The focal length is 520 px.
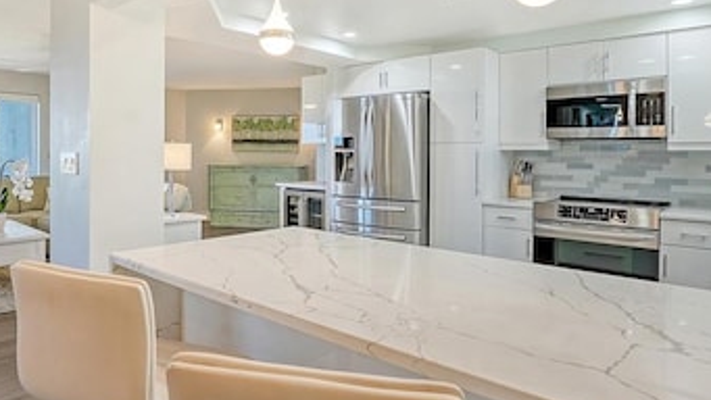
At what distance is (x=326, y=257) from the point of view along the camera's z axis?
1801 millimetres

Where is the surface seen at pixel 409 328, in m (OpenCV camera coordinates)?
(0.10, 0.25, 1.08)

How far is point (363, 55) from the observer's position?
479 centimetres

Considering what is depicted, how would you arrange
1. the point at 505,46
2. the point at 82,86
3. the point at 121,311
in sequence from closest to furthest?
the point at 121,311
the point at 82,86
the point at 505,46

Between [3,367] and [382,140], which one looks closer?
[3,367]

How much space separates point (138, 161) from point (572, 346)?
2296 millimetres

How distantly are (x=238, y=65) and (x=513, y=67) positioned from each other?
133 inches

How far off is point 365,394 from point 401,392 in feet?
0.14

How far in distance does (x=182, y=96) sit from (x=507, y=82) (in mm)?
6013

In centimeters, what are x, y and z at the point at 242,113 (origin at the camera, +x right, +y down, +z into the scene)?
(-192, -146, 840)

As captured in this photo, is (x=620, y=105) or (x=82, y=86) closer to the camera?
(x=82, y=86)

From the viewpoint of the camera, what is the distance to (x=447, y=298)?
1.31 metres

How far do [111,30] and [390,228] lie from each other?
105 inches

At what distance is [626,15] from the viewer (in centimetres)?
374

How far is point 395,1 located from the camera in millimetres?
3280

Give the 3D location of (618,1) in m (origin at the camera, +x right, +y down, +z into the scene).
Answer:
(1.63, -1.27, 3.38)

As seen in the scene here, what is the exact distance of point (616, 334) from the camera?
1083mm

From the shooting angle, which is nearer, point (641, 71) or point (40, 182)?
point (641, 71)

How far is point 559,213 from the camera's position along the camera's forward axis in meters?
3.93

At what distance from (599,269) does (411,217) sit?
136cm

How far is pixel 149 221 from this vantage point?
2.73m

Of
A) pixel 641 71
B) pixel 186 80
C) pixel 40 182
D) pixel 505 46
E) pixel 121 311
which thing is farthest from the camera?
pixel 186 80

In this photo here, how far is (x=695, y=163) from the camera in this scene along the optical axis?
12.5ft
